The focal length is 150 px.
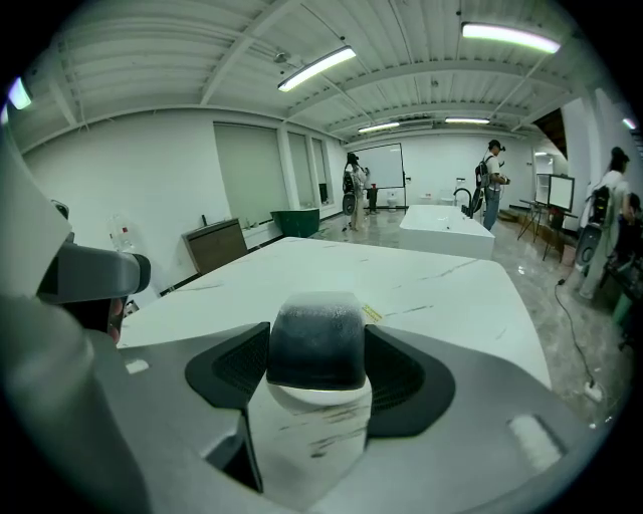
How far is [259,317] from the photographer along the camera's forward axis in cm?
22.8

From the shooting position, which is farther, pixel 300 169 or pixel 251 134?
pixel 300 169

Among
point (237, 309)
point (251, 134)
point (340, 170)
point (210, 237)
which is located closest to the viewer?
point (237, 309)

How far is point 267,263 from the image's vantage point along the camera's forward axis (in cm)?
41.6

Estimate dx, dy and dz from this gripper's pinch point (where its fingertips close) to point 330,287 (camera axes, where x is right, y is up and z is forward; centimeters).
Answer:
(2.6, -1.4, 17.3)

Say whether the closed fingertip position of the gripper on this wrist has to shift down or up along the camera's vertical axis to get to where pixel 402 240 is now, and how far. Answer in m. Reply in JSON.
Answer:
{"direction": "up", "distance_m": 0.149}

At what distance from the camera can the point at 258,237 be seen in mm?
2937

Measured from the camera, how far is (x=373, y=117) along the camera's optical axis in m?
3.143

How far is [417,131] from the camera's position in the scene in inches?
131.62

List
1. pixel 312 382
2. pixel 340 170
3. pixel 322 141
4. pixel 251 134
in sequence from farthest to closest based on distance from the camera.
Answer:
pixel 340 170 → pixel 322 141 → pixel 251 134 → pixel 312 382

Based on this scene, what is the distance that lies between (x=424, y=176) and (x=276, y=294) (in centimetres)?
559.4

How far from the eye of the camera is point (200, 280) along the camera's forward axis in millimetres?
361

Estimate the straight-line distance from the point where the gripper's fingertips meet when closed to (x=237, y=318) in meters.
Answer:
0.189

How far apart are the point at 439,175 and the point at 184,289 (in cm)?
583.8

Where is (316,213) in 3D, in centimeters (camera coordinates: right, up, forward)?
(-6.0, 83.2, 320.4)

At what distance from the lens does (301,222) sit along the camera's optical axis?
2964mm

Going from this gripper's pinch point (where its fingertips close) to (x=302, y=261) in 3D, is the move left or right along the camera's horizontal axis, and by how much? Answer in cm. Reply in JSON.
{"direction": "left", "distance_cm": 3.8}

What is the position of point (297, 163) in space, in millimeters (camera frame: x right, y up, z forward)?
(-572, 2329, 3622)

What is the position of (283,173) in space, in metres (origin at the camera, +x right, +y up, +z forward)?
(-0.867, 1.903, 3.371)

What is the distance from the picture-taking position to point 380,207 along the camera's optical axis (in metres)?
4.886

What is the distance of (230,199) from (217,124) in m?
1.457

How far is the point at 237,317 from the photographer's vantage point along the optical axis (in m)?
0.229

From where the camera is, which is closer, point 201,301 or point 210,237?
point 201,301

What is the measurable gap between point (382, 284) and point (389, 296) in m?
0.035

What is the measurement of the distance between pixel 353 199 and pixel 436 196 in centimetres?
331.4

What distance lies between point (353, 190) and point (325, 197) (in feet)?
6.281

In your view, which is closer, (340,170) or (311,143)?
(311,143)
